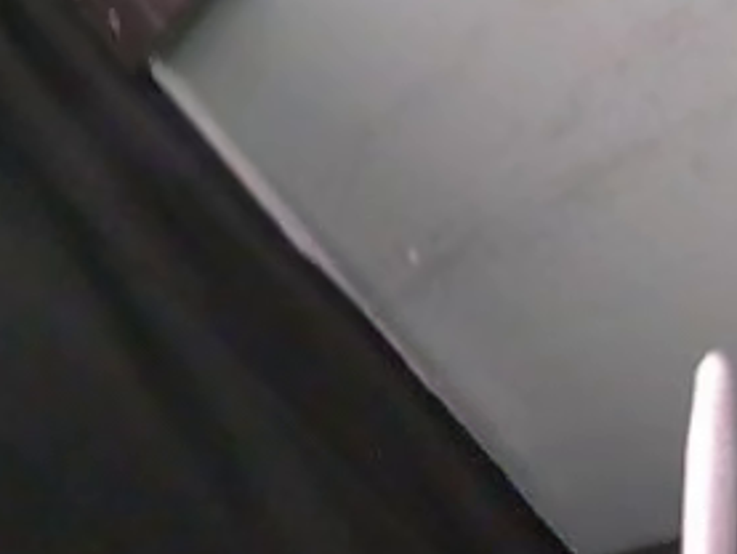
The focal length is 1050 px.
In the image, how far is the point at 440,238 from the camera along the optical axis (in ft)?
3.122

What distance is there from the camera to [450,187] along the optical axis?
0.910 meters

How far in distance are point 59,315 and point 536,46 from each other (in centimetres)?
50.0

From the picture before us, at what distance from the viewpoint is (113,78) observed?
102.5 centimetres

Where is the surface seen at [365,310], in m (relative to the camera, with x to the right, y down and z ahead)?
(0.000, 0.032, 1.043)

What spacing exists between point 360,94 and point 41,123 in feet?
1.008

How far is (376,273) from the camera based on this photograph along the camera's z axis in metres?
1.025

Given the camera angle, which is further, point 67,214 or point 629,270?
point 67,214

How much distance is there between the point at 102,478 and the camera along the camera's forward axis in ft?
3.251

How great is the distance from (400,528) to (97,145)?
46.5 centimetres

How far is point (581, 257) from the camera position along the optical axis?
86.5 centimetres

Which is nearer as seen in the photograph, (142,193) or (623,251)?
(623,251)

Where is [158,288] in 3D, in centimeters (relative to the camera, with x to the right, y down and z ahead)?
(-19.2, 1.1, 102.4)

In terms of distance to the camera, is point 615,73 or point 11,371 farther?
point 11,371

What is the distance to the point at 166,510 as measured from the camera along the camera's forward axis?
3.293ft

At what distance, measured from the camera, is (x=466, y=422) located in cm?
105.5

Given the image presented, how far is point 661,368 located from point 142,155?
519 millimetres

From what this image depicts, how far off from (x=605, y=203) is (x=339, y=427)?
0.365 metres

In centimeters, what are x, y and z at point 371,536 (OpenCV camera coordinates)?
(0.5, 25.4, 104.1)

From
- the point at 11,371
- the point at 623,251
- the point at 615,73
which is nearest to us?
the point at 615,73

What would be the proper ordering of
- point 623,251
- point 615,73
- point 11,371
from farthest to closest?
point 11,371 → point 623,251 → point 615,73

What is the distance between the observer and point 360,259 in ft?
3.383

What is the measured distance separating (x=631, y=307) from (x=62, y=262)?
0.518m
